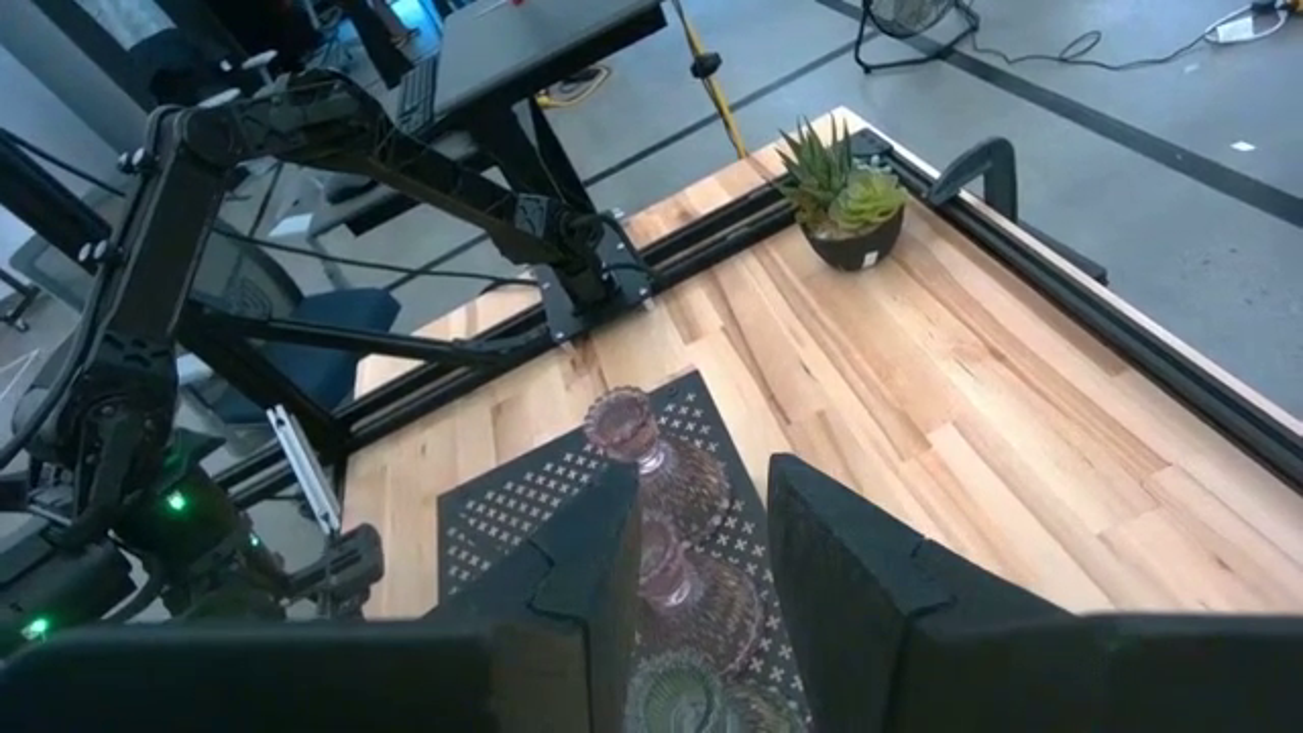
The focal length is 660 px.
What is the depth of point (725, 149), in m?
2.627
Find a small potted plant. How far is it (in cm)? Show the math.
Location: (843, 192)
Opposite edges: (798, 129), (883, 256)
Apparent size = sqrt((883 - 798)^2 + (256 - 129)^2) = 153 px
True size ≈ 15.3 cm
Distance = focal length * true size / apparent size = 660 * 15.3 / 153 = 66.0 cm
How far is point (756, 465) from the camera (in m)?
0.571
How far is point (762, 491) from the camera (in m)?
0.550
